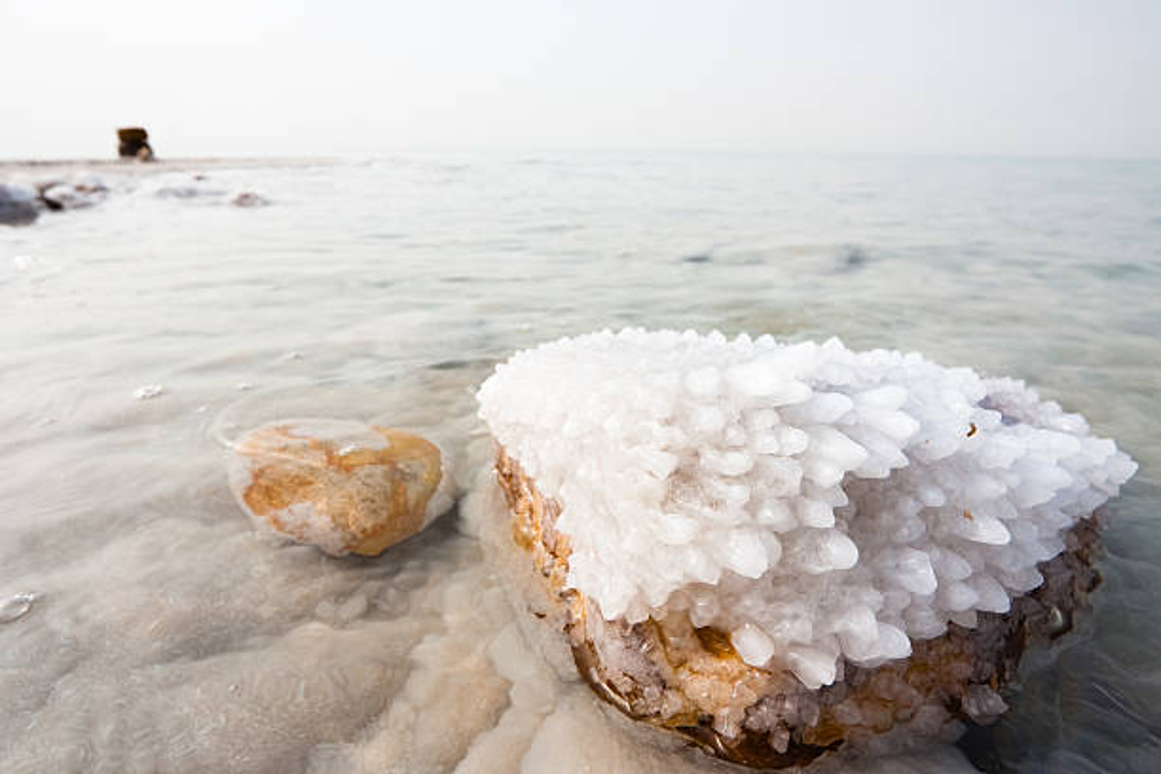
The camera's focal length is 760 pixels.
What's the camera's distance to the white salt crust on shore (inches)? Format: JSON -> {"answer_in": 16.2}
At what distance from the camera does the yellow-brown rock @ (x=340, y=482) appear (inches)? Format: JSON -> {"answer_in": 25.6}
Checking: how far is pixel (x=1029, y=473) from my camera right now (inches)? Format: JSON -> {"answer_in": 18.8}
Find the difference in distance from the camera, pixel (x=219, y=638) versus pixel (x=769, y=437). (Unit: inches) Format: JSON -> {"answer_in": 4.1}
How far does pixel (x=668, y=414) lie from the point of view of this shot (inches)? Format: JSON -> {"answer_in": 17.1}
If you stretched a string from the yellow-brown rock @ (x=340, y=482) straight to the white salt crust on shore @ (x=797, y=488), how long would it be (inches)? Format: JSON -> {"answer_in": 15.8}
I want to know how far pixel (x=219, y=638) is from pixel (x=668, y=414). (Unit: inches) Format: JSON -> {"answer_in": 13.6}
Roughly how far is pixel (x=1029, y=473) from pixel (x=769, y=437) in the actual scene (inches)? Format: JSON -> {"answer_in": 7.5}
